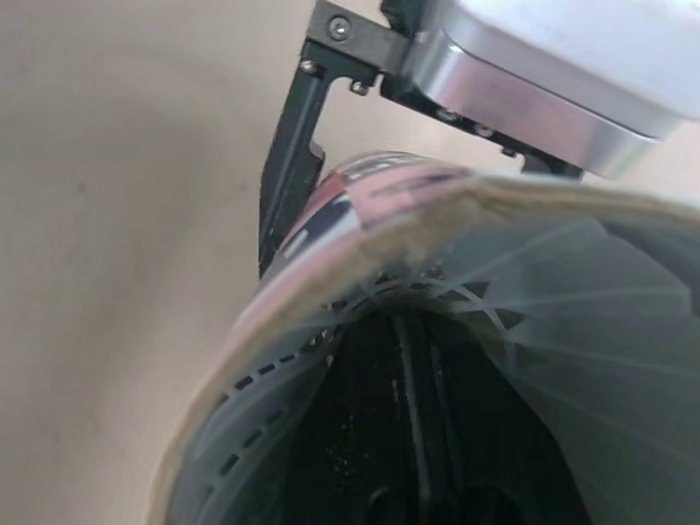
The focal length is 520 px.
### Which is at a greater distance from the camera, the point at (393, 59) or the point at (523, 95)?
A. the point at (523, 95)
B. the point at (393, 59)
B

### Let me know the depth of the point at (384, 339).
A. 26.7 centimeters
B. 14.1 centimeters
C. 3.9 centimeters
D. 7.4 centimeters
D

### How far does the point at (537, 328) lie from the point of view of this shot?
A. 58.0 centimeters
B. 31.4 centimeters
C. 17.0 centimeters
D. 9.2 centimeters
D

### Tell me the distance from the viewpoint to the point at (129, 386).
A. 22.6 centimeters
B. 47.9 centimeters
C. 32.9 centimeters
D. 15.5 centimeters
D

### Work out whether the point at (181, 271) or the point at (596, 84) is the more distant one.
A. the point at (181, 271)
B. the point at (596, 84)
A

